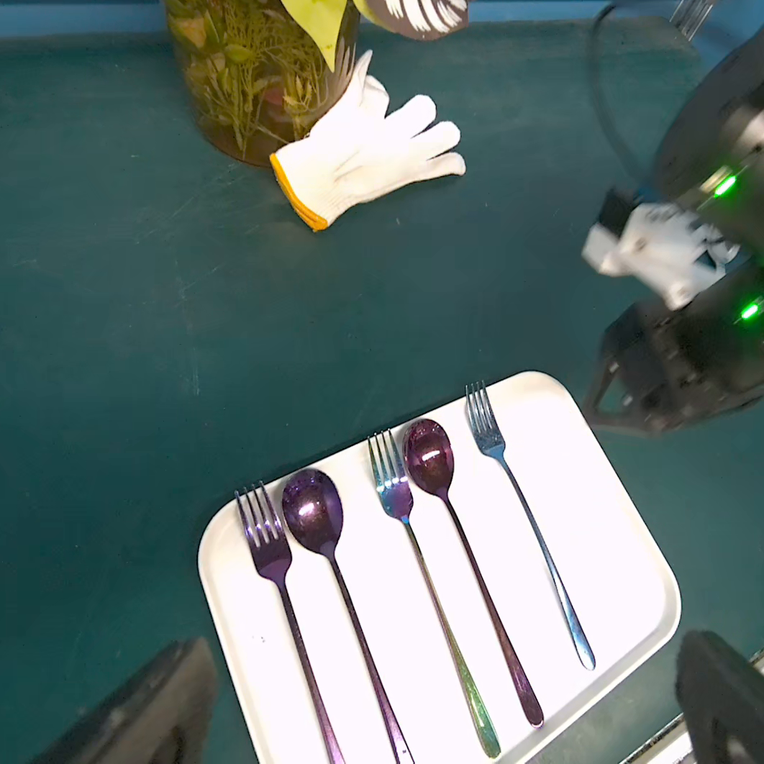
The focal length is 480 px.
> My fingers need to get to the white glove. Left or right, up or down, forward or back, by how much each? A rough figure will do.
8 centimetres left, 5 centimetres up, 41 centimetres forward.
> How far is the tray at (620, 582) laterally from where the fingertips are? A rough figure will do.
14 centimetres right.
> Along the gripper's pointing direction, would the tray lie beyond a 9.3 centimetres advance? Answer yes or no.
Yes.
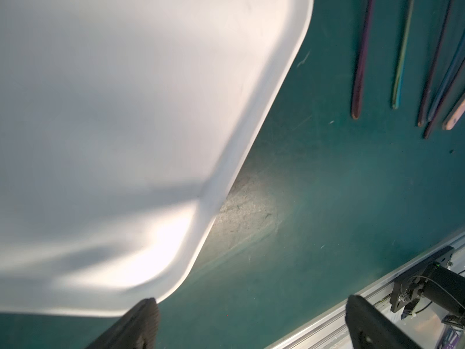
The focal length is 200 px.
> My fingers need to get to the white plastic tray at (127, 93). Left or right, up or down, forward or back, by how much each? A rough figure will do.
6 centimetres left, 8 centimetres up, 4 centimetres forward.
